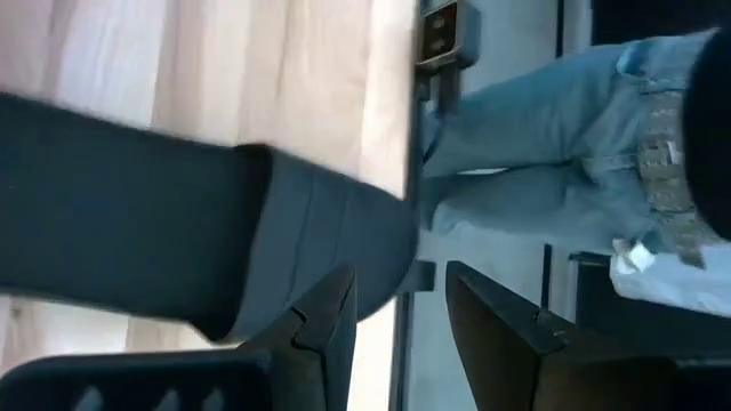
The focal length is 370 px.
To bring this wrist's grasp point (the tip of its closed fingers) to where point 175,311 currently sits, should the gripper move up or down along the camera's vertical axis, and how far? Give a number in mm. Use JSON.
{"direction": "down", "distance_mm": 33}

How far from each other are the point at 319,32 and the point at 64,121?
0.173m

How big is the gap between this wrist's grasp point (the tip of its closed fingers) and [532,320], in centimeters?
4.5

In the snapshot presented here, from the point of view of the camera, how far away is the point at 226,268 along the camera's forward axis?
199mm

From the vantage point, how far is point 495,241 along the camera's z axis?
171.4 centimetres

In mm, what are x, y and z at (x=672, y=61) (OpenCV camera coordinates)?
(430, -211, 517)

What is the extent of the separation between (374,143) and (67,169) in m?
0.196

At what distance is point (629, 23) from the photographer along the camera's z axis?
197.6cm

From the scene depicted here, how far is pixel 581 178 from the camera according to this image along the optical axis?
63.7cm

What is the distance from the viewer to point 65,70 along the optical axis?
18.8 centimetres

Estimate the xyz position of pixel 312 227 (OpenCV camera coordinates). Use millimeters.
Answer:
(-29, 9, 192)

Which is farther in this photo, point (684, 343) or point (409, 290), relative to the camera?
point (684, 343)

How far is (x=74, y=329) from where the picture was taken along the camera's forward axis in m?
0.189

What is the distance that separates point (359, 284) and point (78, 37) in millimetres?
205

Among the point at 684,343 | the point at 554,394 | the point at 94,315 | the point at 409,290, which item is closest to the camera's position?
the point at 554,394

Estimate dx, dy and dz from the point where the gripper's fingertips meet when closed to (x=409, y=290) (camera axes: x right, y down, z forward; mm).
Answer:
(23, 47, 191)

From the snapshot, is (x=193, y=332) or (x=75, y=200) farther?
(x=193, y=332)

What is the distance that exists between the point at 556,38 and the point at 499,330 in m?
2.495

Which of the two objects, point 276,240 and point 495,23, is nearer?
point 276,240

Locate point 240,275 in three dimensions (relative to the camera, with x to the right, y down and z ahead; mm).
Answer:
(-68, 35, 195)

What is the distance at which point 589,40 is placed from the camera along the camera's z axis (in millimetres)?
2139

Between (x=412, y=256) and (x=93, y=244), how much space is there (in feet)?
0.635

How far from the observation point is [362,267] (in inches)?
9.11

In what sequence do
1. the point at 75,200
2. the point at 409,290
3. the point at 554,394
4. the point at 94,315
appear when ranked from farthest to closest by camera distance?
1. the point at 409,290
2. the point at 94,315
3. the point at 75,200
4. the point at 554,394

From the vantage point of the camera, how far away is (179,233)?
7.41 inches

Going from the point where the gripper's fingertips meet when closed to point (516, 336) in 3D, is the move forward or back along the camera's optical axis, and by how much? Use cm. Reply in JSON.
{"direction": "back", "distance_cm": 4.3}

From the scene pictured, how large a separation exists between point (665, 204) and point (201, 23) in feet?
2.059
